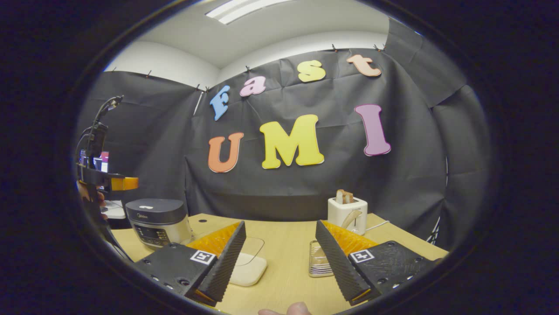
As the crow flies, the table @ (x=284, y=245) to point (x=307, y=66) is 49.0 inches.
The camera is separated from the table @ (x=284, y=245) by 18.9 inches.
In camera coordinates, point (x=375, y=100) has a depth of 22.7 inches.
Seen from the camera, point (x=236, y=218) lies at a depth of 35.7 inches.
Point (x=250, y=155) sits 35.4 inches from the camera.
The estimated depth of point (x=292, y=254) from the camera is 15.8 inches.
